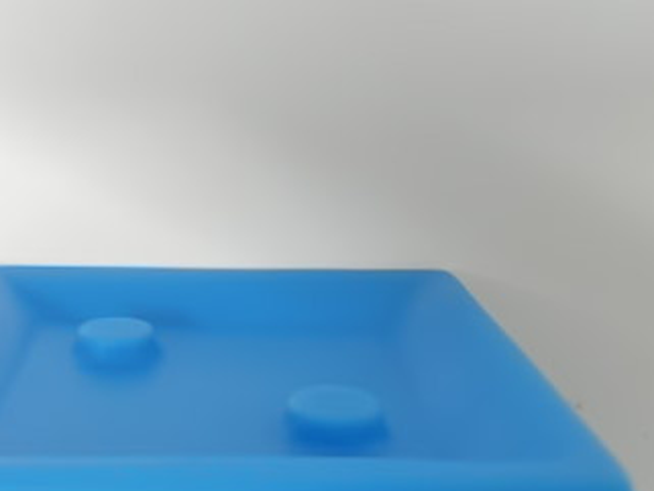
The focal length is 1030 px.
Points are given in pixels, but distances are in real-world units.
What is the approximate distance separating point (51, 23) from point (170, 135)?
0.055 ft

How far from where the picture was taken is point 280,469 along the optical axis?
68 millimetres

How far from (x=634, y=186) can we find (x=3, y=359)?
70mm

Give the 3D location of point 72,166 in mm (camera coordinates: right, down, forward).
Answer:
(-28, -9, 110)

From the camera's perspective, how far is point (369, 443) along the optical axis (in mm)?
77

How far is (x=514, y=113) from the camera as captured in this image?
114 mm

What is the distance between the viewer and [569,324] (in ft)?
0.392

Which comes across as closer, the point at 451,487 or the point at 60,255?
the point at 451,487

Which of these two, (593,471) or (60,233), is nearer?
(593,471)

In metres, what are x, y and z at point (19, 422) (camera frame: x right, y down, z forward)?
(-0.023, 0.014, 0.076)

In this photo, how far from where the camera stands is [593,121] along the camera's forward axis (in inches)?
4.52

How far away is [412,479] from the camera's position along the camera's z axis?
6.9 centimetres

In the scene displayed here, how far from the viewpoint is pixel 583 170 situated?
0.380 ft

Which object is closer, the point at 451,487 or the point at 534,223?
the point at 451,487

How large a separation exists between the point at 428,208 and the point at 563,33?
2.2cm

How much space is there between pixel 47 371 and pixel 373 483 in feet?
0.112

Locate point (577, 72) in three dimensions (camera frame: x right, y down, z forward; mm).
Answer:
(26, -18, 113)

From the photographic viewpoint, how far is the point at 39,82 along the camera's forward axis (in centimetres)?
10.8

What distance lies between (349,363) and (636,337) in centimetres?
4.2

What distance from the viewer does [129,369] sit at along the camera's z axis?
0.089 metres
